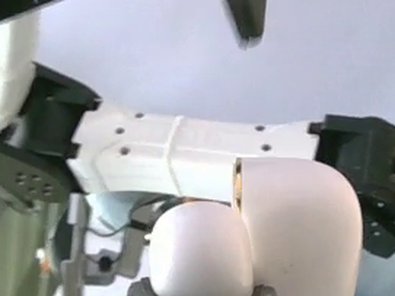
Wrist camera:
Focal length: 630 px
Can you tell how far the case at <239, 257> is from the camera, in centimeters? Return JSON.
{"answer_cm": 12.7}

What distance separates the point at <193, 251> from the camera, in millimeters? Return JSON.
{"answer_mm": 126}

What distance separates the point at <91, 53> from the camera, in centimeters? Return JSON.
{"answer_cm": 81.9}

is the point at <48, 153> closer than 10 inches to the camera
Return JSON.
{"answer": false}

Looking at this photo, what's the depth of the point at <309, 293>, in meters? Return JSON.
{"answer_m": 0.142}

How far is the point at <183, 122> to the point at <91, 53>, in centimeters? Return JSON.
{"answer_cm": 35.0}

